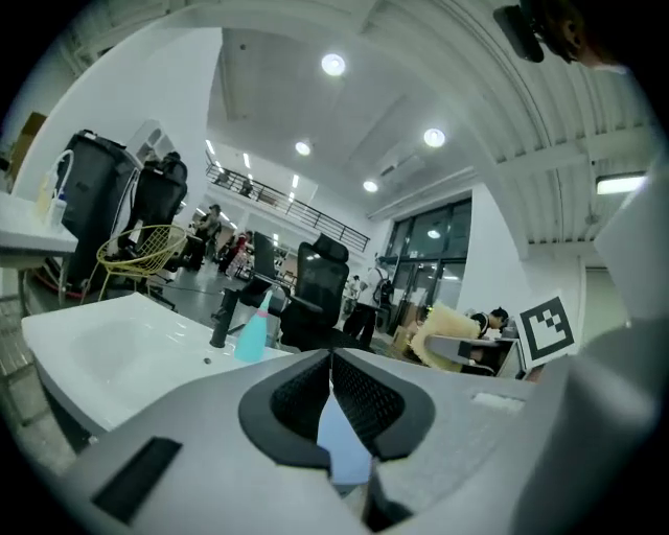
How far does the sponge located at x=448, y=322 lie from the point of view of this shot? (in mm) About 192 mm
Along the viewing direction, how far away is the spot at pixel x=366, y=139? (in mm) About 3925 mm
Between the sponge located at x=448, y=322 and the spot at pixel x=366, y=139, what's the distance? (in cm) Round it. About 550 cm
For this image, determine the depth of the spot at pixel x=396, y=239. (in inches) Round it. About 209 in
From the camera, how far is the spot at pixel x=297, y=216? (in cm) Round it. About 552 cm
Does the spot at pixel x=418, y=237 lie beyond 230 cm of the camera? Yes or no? Yes
